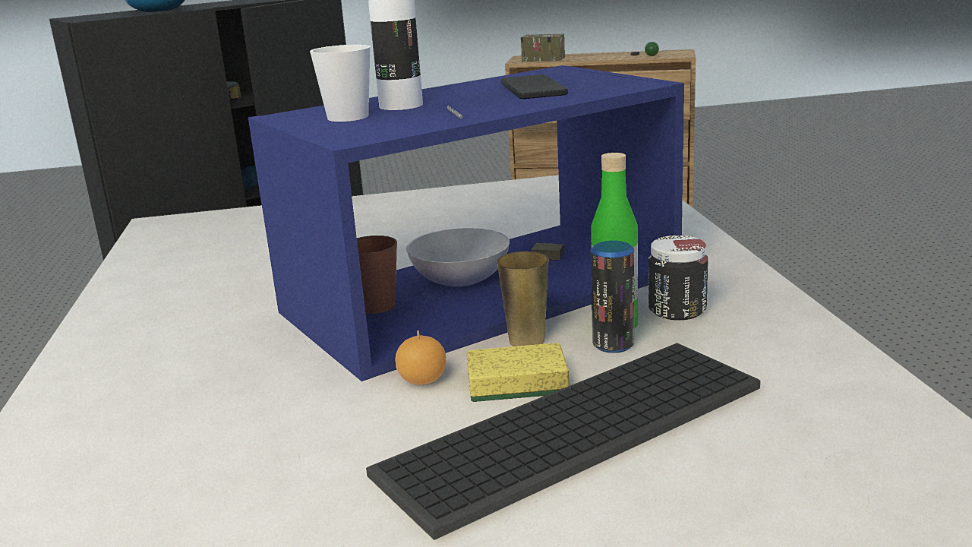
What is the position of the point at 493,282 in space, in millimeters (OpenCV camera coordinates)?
(11, 14, 1354)

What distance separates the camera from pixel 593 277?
1.127 meters

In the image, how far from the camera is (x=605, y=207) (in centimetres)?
115.9

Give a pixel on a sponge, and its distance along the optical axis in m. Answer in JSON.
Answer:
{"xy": [516, 371], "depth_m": 1.049}

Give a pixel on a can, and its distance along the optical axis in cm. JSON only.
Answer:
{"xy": [612, 295], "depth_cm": 111.8}

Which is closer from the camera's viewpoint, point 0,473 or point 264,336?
point 0,473

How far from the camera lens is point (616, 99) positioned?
1.220m

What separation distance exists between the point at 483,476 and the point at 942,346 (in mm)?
2156

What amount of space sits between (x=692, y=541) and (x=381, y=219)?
1068 mm

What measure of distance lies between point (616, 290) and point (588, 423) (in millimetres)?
211

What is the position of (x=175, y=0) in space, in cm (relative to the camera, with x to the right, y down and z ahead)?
(-66.1, -58.0, 194.5)

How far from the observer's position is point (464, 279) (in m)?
1.314

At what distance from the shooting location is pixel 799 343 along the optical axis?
1.145 m

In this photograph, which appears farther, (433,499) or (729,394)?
(729,394)

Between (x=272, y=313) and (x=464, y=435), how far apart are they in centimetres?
49.4

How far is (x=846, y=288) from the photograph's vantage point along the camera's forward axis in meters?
3.028

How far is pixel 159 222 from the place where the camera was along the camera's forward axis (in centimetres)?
181.1

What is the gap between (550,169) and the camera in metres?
2.870

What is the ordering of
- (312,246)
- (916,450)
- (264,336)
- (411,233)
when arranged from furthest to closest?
(411,233) → (264,336) → (312,246) → (916,450)
